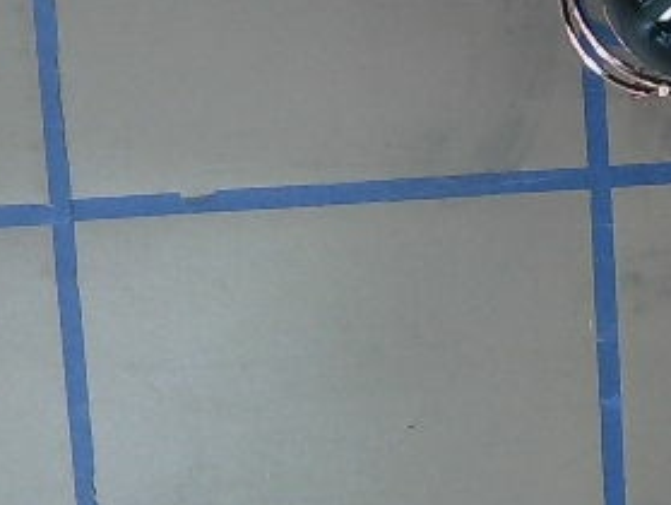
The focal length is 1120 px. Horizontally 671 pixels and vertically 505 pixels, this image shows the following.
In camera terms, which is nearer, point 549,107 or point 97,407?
point 549,107

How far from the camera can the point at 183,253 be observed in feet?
1.74

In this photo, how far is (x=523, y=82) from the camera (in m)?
0.50

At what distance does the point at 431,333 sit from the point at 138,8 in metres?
0.20

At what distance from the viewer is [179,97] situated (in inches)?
20.61

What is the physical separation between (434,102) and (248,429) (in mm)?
174

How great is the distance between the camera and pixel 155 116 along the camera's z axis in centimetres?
52.6

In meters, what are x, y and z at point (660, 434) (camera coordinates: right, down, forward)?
(0.149, 0.084, 0.503)

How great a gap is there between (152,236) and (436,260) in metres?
0.13

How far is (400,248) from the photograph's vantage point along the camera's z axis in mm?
514

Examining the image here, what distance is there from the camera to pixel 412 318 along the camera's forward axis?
51.6 cm

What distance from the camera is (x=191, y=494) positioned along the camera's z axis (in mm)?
541

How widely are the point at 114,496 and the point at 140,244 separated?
12.0 cm

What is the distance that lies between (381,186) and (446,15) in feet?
0.27

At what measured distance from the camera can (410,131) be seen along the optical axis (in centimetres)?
50.8

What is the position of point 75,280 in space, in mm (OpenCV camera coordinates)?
(-118, 13, 540)

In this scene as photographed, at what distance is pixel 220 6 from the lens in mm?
516

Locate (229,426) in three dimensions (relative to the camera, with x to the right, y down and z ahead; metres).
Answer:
(-0.048, 0.081, 0.535)

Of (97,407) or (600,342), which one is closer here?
(600,342)

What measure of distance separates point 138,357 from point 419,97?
17.7cm
